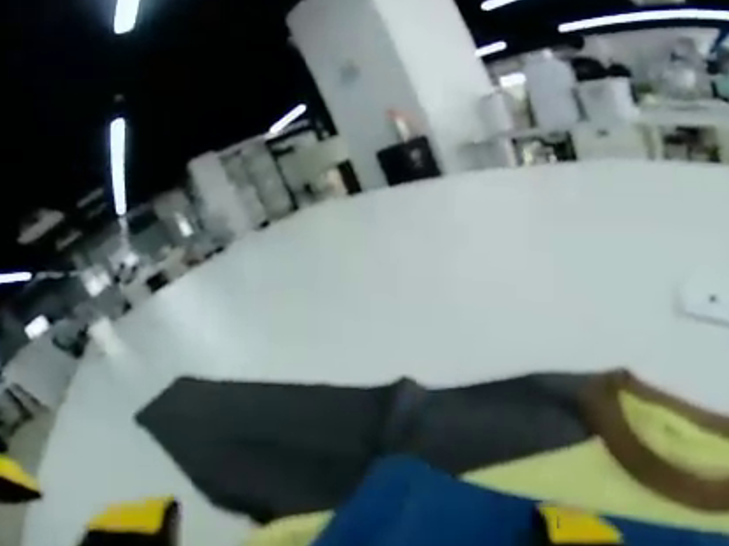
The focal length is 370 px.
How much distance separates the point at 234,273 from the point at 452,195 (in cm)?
60.0

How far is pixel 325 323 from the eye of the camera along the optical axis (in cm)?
41.1

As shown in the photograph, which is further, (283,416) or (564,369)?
(283,416)

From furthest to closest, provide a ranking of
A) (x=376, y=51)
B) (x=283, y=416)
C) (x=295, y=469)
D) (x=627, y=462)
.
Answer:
(x=376, y=51), (x=283, y=416), (x=295, y=469), (x=627, y=462)

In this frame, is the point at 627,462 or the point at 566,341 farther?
the point at 566,341

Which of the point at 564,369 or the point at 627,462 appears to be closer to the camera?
the point at 627,462

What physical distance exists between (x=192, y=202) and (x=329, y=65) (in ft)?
12.251

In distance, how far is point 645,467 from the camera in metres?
0.115

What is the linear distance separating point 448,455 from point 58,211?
6099 mm

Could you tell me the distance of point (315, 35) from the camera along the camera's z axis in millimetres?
2680

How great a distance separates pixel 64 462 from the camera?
322 mm

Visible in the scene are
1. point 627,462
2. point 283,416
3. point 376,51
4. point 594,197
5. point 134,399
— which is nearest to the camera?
point 627,462

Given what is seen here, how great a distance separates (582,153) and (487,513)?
2.195 metres

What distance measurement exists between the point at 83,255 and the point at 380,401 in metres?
6.165

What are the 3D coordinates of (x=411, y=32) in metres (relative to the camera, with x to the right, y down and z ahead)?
(0.366, -1.837, 2.330)

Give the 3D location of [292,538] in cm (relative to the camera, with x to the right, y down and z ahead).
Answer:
(-3.6, 13.4, 14.9)

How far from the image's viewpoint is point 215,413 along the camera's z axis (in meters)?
0.305

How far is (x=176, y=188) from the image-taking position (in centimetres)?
537.0

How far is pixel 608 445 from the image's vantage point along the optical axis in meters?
0.137

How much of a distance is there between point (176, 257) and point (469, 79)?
4.293 m

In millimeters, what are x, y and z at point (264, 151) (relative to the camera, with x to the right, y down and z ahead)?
(-1664, -2126, 5919)

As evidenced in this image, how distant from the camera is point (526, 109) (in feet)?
6.721

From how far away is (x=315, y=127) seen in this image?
3252 mm
